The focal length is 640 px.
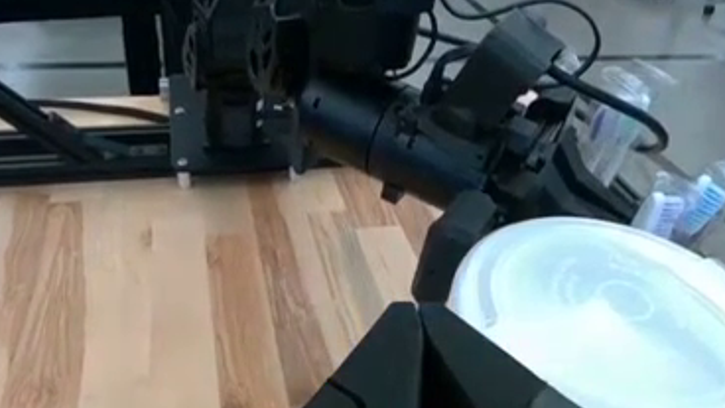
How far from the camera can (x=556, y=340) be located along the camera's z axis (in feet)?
0.597

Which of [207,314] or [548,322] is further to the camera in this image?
[207,314]

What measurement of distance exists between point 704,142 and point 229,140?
2725 mm

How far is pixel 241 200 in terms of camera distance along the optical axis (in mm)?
600

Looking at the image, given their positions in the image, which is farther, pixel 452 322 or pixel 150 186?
pixel 150 186

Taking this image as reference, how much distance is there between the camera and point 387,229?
0.583 m

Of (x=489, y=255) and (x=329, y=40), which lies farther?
(x=329, y=40)

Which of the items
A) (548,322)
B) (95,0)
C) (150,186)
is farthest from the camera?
(95,0)

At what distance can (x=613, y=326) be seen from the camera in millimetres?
189

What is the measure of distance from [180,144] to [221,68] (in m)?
0.102

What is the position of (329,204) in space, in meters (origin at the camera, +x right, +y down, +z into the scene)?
(-0.031, 0.000, 0.607)

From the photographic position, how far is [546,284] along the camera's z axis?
0.663ft

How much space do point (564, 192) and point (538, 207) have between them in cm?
1.8

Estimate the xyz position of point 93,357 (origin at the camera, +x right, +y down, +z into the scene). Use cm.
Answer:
(-18.2, 10.4, 42.9)

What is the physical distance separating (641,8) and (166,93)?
4.278m

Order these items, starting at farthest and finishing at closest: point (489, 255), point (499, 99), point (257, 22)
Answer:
point (257, 22) → point (499, 99) → point (489, 255)

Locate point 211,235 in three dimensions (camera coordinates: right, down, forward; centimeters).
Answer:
(-13.0, 2.7, 55.1)

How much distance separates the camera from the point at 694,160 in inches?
104.66

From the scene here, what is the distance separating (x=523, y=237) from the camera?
22.2 cm

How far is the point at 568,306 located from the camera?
7.66 inches

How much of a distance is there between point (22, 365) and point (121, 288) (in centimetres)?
9.0

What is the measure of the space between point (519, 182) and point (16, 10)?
32.05 inches

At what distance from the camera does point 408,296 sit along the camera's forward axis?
0.510 m
